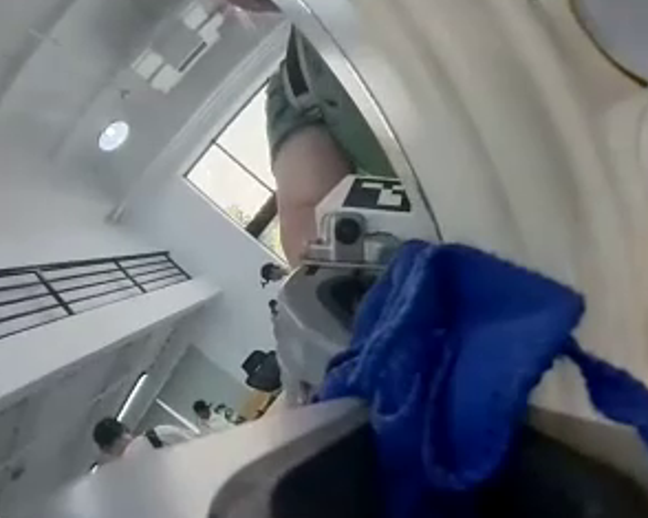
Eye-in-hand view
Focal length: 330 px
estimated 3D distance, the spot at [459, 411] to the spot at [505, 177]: 2.5 inches.
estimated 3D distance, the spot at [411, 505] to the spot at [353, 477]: 0.8 inches.
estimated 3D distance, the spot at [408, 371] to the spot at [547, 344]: 1.5 inches.
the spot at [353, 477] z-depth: 3.2 inches.
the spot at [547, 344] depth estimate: 2.8 inches.
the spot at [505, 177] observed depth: 3.0 inches.
